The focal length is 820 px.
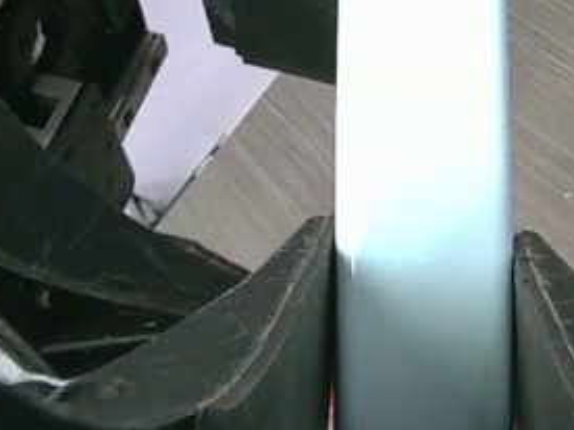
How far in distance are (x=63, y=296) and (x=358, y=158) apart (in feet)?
0.332

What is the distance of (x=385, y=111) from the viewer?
0.122 meters

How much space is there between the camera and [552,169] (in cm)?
37.6

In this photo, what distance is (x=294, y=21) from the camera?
242mm

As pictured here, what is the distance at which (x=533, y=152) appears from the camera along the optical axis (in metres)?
0.388

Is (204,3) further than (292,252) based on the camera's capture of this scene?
Yes

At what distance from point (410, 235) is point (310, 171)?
0.391m

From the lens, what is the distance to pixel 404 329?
122 mm

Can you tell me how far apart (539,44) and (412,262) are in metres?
0.328

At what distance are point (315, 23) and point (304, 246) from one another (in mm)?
122

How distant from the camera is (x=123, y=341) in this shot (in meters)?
0.205

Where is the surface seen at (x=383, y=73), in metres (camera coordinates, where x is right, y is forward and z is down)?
(0.015, 0.122, -0.021)

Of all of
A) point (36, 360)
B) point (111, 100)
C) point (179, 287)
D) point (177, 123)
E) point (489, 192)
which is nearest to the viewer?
point (489, 192)

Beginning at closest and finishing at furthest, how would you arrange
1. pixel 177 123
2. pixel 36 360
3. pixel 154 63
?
pixel 36 360 < pixel 154 63 < pixel 177 123

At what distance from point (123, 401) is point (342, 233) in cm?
5.6

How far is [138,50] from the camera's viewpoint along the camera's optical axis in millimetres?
249

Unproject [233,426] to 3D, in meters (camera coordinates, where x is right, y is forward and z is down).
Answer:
(-0.004, 0.076, 0.019)

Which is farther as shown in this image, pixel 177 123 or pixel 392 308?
pixel 177 123

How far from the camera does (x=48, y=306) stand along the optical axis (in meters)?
0.196

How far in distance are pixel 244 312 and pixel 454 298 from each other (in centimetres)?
3.4

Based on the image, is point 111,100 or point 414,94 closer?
point 414,94

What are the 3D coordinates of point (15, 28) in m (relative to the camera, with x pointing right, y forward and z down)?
(-0.060, 0.192, -0.042)

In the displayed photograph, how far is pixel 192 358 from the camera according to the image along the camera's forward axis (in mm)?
90
